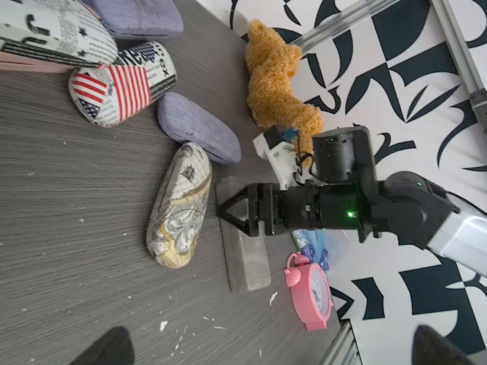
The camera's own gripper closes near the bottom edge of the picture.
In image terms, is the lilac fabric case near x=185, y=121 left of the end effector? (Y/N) Y
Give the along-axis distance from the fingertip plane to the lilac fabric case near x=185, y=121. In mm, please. 314
